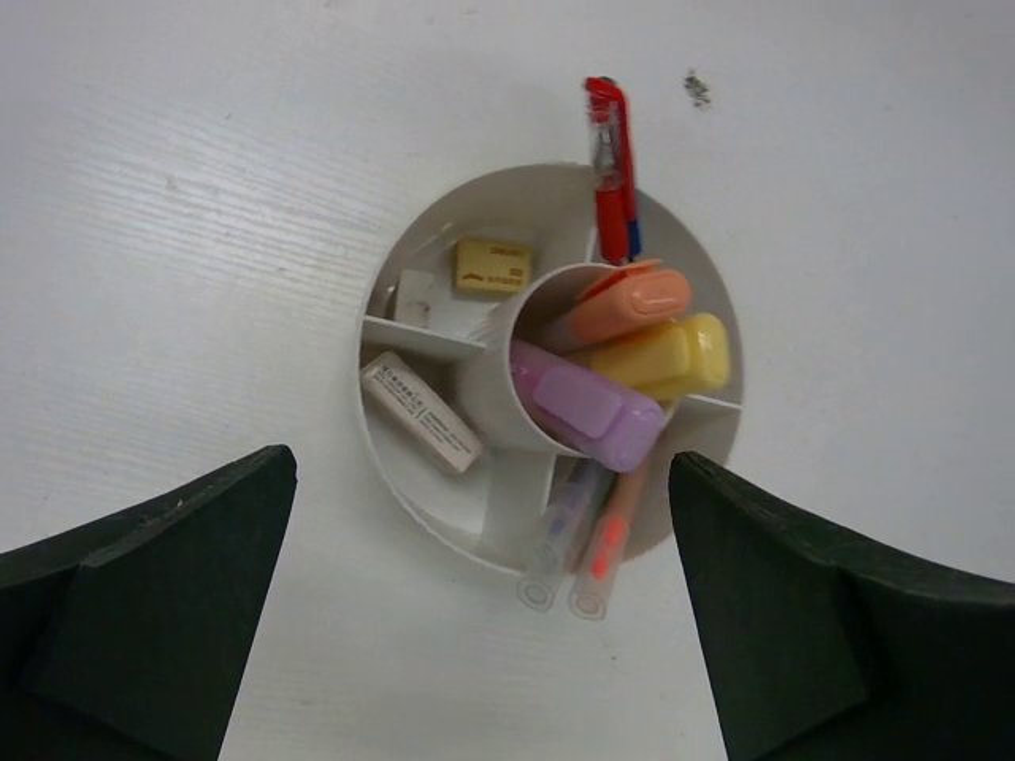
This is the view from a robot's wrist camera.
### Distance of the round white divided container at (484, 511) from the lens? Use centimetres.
29.9 centimetres

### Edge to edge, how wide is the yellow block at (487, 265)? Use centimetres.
2.2 centimetres

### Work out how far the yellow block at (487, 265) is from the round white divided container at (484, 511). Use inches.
4.6 inches

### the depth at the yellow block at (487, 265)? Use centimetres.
26.8 centimetres

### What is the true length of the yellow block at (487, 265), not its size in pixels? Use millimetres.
34 millimetres

